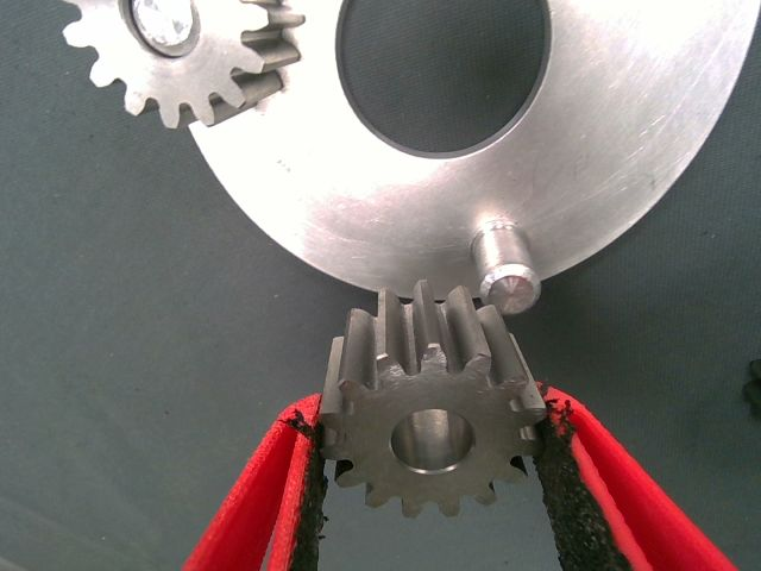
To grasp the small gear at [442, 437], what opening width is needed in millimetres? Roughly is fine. 39 millimeters
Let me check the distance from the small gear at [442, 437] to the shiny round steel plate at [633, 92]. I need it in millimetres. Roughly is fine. 91 millimeters
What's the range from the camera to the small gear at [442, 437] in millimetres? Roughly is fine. 89 millimeters
